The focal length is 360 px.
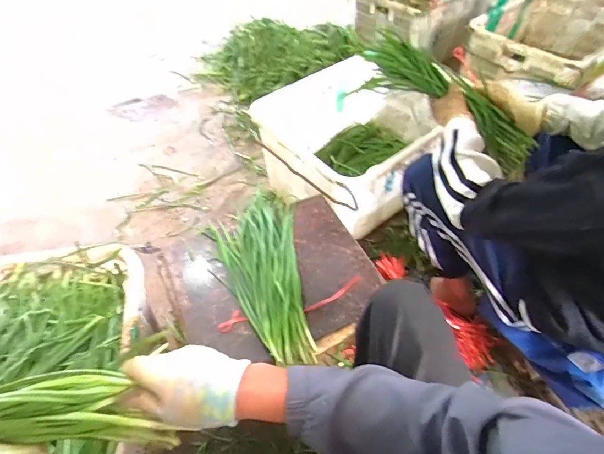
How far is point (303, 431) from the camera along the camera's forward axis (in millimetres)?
369

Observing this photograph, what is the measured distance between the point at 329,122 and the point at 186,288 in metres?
0.86

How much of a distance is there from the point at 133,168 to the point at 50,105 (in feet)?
2.47

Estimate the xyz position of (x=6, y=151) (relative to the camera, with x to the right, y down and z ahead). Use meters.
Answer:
(-1.296, -0.330, 1.565)

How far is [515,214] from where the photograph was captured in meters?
0.66

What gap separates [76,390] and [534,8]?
179.1 centimetres

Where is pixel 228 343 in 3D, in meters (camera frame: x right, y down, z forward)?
(-0.149, 0.234, 0.718)

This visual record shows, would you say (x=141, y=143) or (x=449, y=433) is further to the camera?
(x=141, y=143)

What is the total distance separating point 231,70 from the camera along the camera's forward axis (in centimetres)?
178.8

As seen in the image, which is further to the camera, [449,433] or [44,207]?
[44,207]

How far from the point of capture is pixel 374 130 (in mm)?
1544

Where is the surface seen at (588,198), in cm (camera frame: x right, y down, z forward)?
(44.4, -4.5, 55.2)

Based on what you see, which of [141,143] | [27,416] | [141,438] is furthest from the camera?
[141,143]

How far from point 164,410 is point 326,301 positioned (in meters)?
0.46

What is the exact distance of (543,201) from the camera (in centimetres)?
61.7

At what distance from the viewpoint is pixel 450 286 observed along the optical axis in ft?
3.34

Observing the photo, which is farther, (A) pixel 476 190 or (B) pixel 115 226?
(B) pixel 115 226

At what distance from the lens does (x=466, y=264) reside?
2.812 feet

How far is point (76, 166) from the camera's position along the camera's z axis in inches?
59.42

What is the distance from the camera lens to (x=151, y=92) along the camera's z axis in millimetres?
1793

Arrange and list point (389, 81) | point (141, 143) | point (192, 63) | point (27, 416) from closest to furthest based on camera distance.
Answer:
point (27, 416), point (389, 81), point (141, 143), point (192, 63)

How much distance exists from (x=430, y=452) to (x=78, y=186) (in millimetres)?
1530

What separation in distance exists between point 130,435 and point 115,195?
3.887 ft
